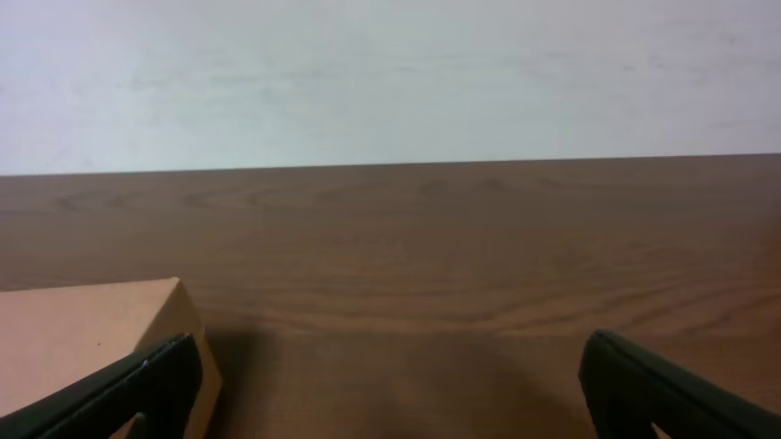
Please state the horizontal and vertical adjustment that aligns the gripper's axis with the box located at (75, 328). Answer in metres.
0.161 metres left, 0.065 metres down.
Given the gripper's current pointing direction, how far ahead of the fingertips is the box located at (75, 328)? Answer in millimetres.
Approx. 87 millimetres.
